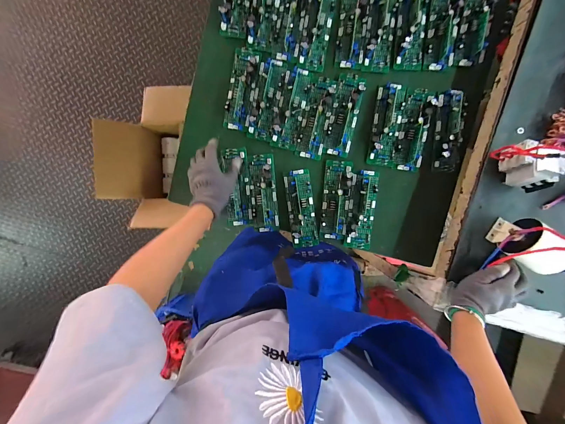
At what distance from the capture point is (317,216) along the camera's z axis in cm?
58.3

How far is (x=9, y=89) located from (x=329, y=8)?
5.498ft

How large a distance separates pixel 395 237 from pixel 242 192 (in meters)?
0.38

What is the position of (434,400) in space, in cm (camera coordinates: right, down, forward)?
(13.4, 16.6, 22.0)

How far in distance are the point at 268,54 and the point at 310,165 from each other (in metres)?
0.27

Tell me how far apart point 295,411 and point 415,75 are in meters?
0.65

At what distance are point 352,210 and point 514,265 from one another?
0.31m

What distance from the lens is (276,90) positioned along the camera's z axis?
22.18 inches

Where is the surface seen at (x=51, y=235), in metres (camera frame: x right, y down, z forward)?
(-1.256, 0.128, 1.361)

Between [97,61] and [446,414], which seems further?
[97,61]

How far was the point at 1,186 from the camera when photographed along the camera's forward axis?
4.404 feet

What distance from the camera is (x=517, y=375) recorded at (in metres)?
1.19

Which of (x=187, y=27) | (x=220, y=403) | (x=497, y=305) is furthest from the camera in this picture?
(x=187, y=27)

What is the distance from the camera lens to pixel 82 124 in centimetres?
130.6

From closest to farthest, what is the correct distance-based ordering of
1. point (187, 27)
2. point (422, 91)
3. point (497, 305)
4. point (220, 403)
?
point (220, 403)
point (497, 305)
point (422, 91)
point (187, 27)

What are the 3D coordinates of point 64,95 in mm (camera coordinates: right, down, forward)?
(-1122, -602, 1291)

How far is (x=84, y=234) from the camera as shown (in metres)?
1.34

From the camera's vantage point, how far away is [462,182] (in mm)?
537

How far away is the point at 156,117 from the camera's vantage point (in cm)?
100.4

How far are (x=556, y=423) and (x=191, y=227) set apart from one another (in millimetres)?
1765

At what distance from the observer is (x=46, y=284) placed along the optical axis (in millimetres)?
1383

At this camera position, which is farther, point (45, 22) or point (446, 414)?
point (45, 22)

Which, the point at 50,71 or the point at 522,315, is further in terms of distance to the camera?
the point at 50,71
